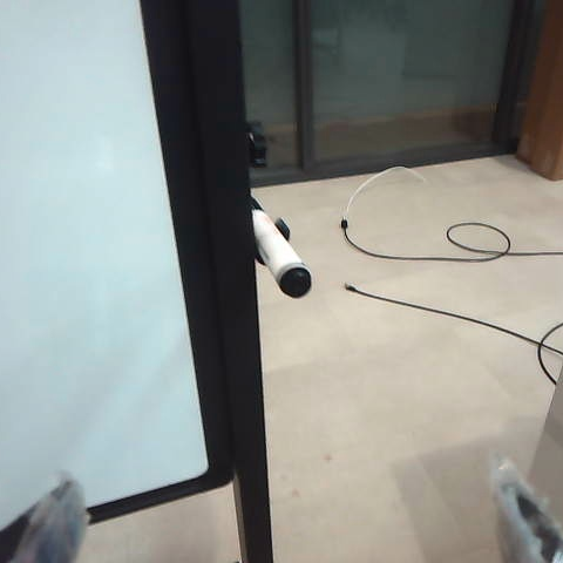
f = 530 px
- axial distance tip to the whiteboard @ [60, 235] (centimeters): 15
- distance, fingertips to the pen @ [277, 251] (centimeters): 17
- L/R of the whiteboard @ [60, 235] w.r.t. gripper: left
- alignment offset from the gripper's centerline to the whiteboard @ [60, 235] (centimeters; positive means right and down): [-12, 3]
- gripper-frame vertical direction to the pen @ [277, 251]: down
